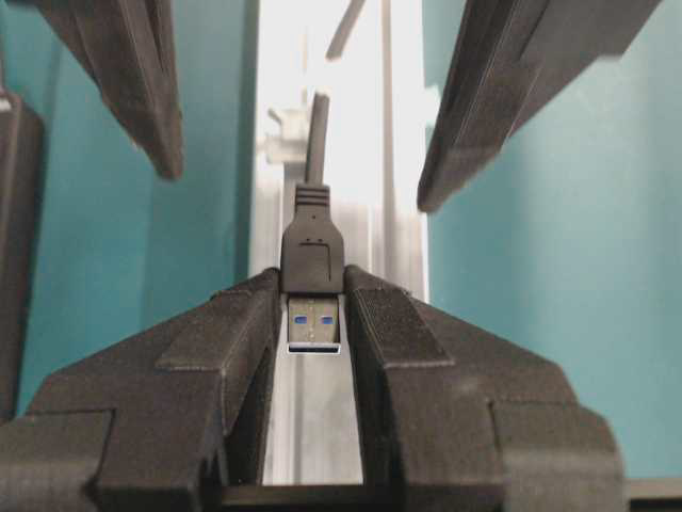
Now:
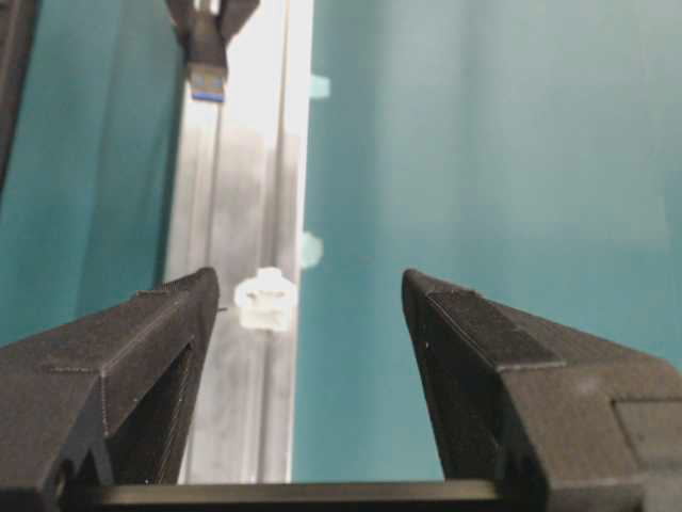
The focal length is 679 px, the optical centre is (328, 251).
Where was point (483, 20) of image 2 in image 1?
[678, 202]
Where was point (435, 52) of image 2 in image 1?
[609, 266]
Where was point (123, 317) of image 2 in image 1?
on the gripper
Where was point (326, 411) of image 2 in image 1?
out of view
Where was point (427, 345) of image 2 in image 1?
on the gripper
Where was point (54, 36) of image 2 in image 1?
[49, 296]
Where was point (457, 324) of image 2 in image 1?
on the gripper
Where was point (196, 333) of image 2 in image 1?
on the gripper
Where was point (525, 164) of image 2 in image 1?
out of view
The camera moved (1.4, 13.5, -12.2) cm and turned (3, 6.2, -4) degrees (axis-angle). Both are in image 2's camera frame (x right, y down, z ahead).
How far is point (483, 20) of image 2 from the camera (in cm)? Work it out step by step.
In image 1: (678, 202)
Lens distortion: small
With the camera's turn undone = (678, 202) rotated by (-3, -6.2, 4) degrees = (590, 260)
Disparity in y = 260 - 20 = 240 px
Pixels from centre = 260 - 251 = 9 px
Depth = (focal length * move down - pixels from centre * move ahead) / disparity = (679 * 13.5 - 9 * (-12.2)) / 240 = (9166.5 - (-109.8)) / 240 = 9276.3 / 240 = 38.7 cm
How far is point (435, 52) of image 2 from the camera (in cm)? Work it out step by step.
In image 1: (609, 266)
Lens distortion: small
With the camera's turn undone = (609, 266) rotated by (-3, -6.2, 4) degrees = (524, 317)
Disparity in y = 317 - 52 = 265 px
Pixels from centre = 317 - 251 = 66 px
Depth = (focal length * move down - pixels from centre * move ahead) / disparity = (679 * 13.5 - 66 * (-12.2)) / 265 = (9166.5 - (-805.2)) / 265 = 9971.7 / 265 = 37.6 cm
